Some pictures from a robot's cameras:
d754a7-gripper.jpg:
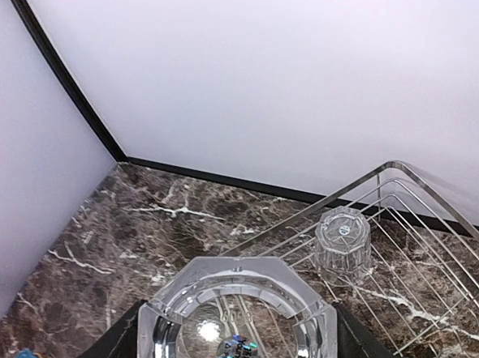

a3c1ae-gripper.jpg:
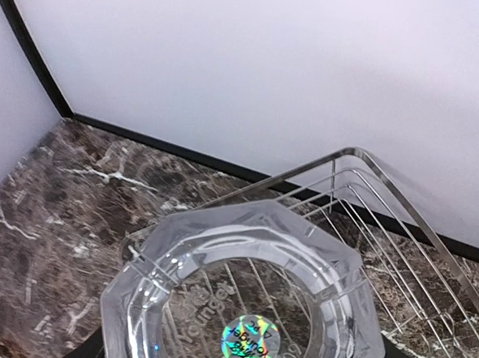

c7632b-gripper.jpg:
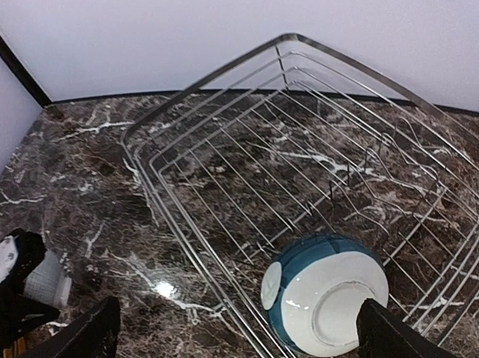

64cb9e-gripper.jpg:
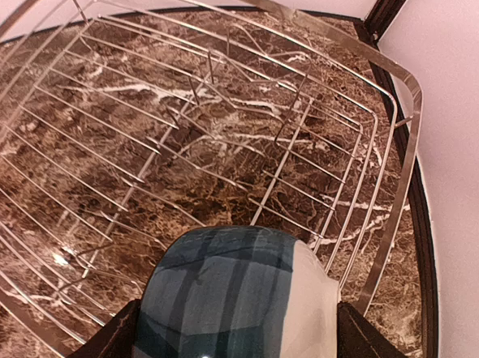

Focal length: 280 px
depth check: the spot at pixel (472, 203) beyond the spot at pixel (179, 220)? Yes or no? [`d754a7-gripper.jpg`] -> no
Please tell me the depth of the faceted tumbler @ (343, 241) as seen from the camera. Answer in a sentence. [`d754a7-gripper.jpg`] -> The faceted tumbler @ (343, 241) appears at a camera distance of 30.8 centimeters.
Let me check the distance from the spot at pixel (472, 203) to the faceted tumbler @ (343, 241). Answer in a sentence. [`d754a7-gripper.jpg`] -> As the crow flies, the spot at pixel (472, 203) to the faceted tumbler @ (343, 241) is 24.9 centimeters.
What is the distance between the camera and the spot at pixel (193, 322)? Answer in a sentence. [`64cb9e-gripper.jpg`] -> The camera sees the spot at pixel (193, 322) at a depth of 7.5 centimeters.
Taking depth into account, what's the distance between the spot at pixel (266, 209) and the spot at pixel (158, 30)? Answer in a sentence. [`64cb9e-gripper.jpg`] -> The spot at pixel (266, 209) and the spot at pixel (158, 30) are 27.0 centimeters apart.
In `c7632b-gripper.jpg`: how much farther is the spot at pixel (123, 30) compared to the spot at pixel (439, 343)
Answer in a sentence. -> Compared with the spot at pixel (439, 343), the spot at pixel (123, 30) is farther from the lens by 24.3 centimeters.
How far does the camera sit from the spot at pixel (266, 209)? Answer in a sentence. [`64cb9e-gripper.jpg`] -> The camera depth at the spot at pixel (266, 209) is 26.9 centimeters.
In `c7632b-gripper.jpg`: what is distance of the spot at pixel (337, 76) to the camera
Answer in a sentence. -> The camera sees the spot at pixel (337, 76) at a depth of 44.0 centimeters.
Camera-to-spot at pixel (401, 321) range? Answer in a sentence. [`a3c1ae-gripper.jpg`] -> The distance from the camera to the spot at pixel (401, 321) comes out to 28.0 centimeters.
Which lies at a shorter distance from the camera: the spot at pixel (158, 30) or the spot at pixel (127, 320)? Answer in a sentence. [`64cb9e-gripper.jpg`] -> Comparing how far the spot at pixel (158, 30) and the spot at pixel (127, 320) are from the camera, the nearer is the spot at pixel (127, 320).
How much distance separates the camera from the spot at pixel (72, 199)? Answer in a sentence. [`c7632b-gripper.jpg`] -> The spot at pixel (72, 199) is at a depth of 45.5 centimeters.
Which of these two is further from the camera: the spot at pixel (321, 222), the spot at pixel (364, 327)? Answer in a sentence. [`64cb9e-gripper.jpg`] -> Given the spot at pixel (321, 222) and the spot at pixel (364, 327), the farther one from the lens is the spot at pixel (321, 222).
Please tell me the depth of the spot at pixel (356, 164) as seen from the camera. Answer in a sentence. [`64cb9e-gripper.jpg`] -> By my estimate, the spot at pixel (356, 164) is 29.2 centimeters from the camera.
